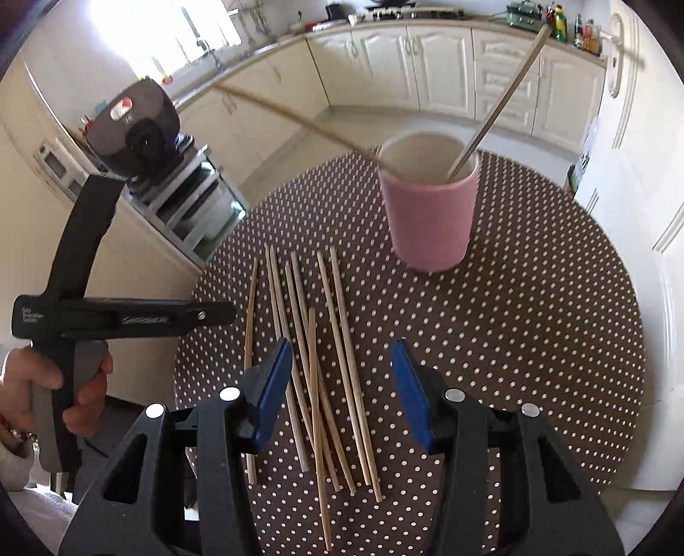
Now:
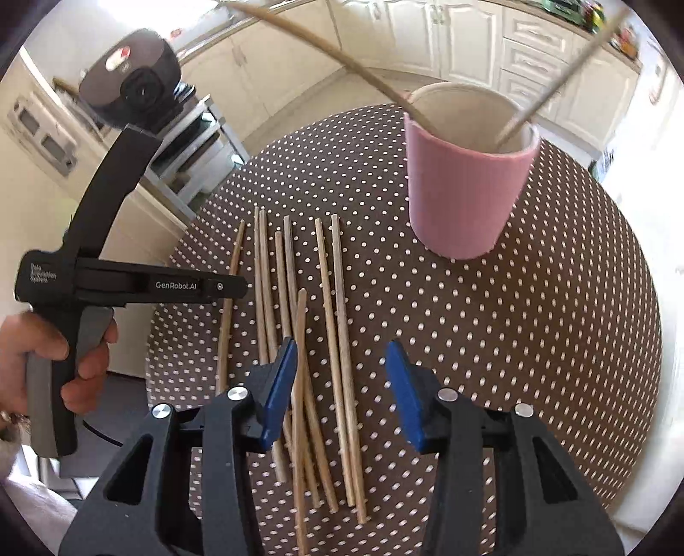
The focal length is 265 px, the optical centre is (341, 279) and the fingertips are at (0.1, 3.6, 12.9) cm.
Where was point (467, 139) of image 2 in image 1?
[425, 177]
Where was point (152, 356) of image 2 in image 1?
[180, 378]
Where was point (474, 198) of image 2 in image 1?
[433, 221]
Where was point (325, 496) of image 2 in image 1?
[344, 480]
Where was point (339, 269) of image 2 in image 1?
[340, 290]
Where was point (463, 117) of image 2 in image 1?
[421, 159]
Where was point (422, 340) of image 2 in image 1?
[411, 338]
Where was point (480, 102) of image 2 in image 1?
[434, 145]
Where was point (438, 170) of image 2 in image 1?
[403, 204]
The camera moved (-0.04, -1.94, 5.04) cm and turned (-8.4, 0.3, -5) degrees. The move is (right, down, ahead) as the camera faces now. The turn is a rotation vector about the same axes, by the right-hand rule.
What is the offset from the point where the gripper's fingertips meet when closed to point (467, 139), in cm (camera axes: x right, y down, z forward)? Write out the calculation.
Same point in image 1: (425, 177)
Lens distortion: too large to triangulate
Depth ≈ 14.5 cm
Right of the camera ≈ 8.5 cm
Down from the camera ≈ -9.4 cm
Offset = (right, down, depth) - fingertips = (8.5, -9.4, 14.5) - (0.1, 3.6, 12.9) = (8.4, -13.0, 1.6) cm
Between the fingers? no
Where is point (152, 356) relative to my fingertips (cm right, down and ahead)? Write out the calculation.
Same point in image 1: (180, 378)
Lens distortion: noticeable, but triangulation still works here
Without the rotation = (180, 378) rotated by (8.4, -0.3, 5) degrees = (178, 322)
Shift in y = 322 - 356 = -34 px
Pixels from centre = 322 - 279 = 43 px
Depth = (focal length * move down - pixels from centre * move ahead) / shift = (265 * (-1.94) - 43 * 5.04) / (-34) = (-514.1 - 216.72) / (-34) = -730.82 / (-34) = 21.5 cm
Right of the camera ≈ -19.7 cm
Down from the camera ≈ 8.0 cm
Offset = (right, down, depth) - fingertips = (-19.7, 8.0, 21.5) - (0.1, 3.6, 12.9) = (-19.8, 4.4, 8.6) cm
Between the fingers? no
